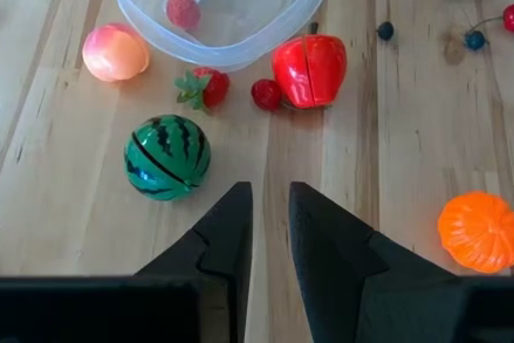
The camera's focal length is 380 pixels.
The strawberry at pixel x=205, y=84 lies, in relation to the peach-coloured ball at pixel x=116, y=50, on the right side of it in the image.
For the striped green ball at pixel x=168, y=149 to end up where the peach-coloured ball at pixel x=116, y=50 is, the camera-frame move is 2.1 inches left, 3.1 inches up and 2.3 inches forward.
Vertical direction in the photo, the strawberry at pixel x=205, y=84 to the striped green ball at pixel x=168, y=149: down.
